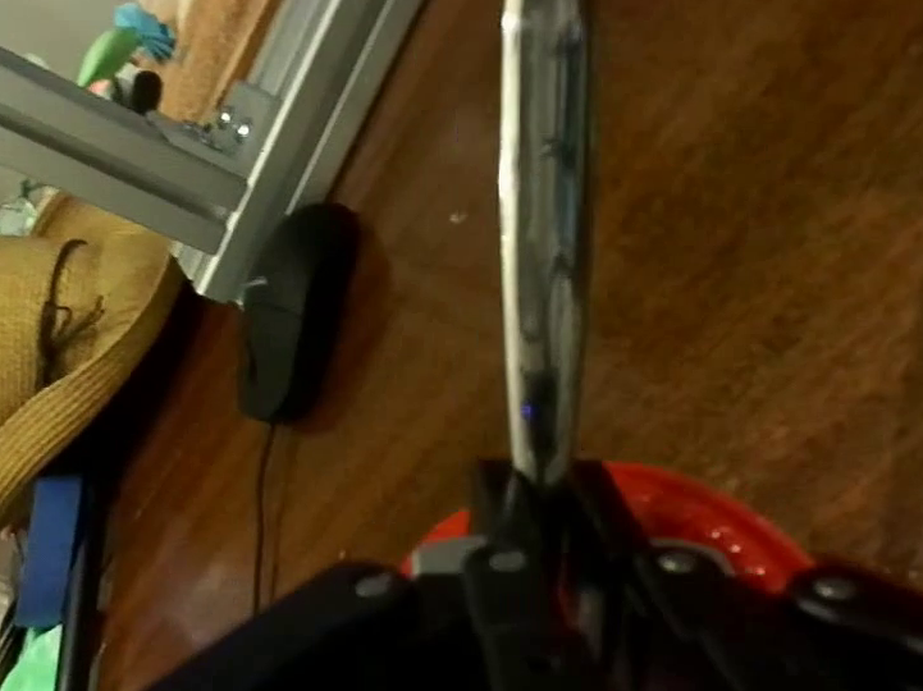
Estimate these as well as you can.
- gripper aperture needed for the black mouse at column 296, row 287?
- About 1.8in
